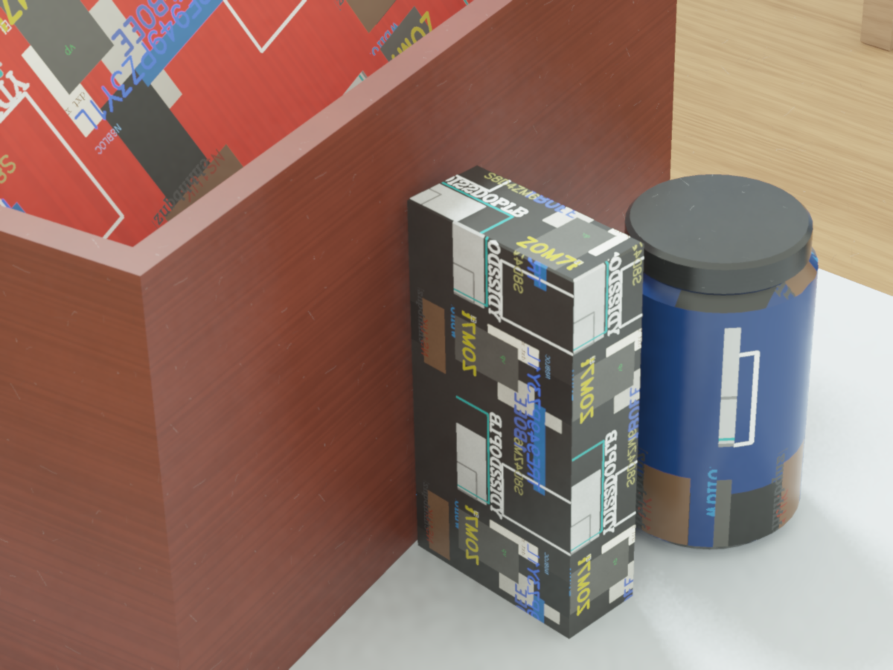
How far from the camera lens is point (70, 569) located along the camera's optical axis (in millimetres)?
878

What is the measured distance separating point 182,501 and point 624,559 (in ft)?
0.69

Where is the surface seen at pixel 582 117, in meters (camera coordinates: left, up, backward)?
(-0.060, 0.096, -1.043)

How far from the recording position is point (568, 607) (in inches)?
37.34

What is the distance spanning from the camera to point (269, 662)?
0.93 m

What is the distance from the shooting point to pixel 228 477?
864 millimetres

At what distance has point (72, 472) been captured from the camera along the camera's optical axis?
0.85m

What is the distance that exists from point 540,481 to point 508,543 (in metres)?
0.04

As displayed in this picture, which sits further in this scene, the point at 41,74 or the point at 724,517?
the point at 724,517

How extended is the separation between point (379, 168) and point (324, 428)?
0.10 m

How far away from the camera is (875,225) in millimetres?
2632

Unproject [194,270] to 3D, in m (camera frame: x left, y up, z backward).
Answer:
(0.086, 0.022, -0.807)

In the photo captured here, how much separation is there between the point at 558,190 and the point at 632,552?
0.569ft

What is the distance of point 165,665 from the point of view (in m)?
0.88

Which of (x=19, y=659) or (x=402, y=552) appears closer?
(x=19, y=659)

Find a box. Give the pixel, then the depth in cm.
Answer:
(525, 395), 91.3 cm

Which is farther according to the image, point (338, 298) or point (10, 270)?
point (338, 298)

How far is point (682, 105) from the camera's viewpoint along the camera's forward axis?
113.61 inches
